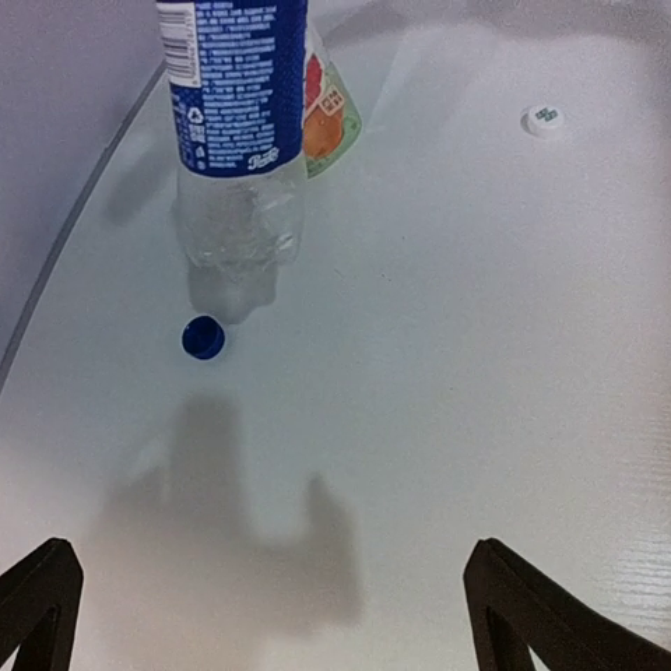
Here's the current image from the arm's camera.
### State whether the fingertips appear to the right or left of the blue label at (235,55) in the image.
right

### So, are my fingers currently right of the blue cap at (204,334)? Write 1 for yes and 0 for no.
1

### Is the blue cap at (204,334) a place that the blue label at (235,55) reaches by moving closer to the camera or farther from the camera?
farther

### Imagine someone sliding the blue cap at (204,334) over to the white cap at (545,119). Right or left, in the image?
right

### If a person carried the blue label at (235,55) to the white cap at (545,119), would they be moving it farther from the camera or closer to the camera?
farther

### Does the blue label at (235,55) need to move down or up in the image so that it reaches the blue cap at (204,334)?
down

